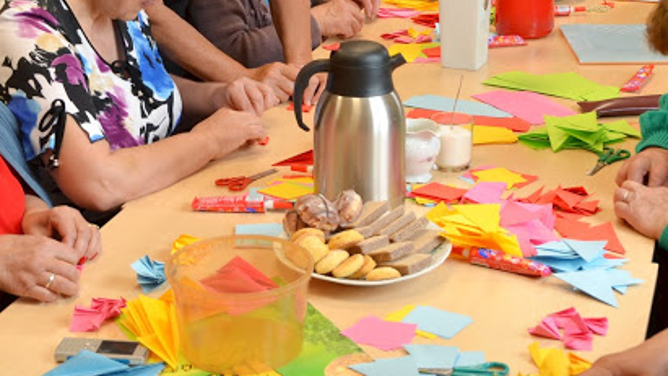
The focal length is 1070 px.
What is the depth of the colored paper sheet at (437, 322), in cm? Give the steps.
Edge pixels: (406, 314), (464, 329)
True span across the view: about 8.3 cm
Span in pixels = sqrt((464 - 406)^2 + (329 - 314)^2) = 60 px
Depth = focal length * true span / span in pixels = 1070 * 8.3 / 60 = 148.0 cm
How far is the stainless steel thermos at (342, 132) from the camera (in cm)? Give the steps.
Edge pixels: (361, 39), (362, 203)
True span across the view: about 26.8 cm
Span in pixels = sqrt((362 - 361)^2 + (203 - 39)^2) = 164 px
Depth = focal length * true span / span in pixels = 1070 * 26.8 / 164 = 174.9 cm
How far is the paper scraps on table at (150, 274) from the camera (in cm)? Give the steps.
Edge pixels: (131, 268), (165, 268)
True span across the view: about 5.1 cm
Span in pixels = 165 - 131 = 34 px
Depth = focal length * true span / span in pixels = 1070 * 5.1 / 34 = 160.5 cm
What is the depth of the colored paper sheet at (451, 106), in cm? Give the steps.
Edge pixels: (404, 100), (511, 115)
True span across the view: about 23.9 cm
Span in pixels = sqrt((511 - 404)^2 + (115 - 100)^2) = 108 px
Depth = focal length * true span / span in pixels = 1070 * 23.9 / 108 = 236.8 cm
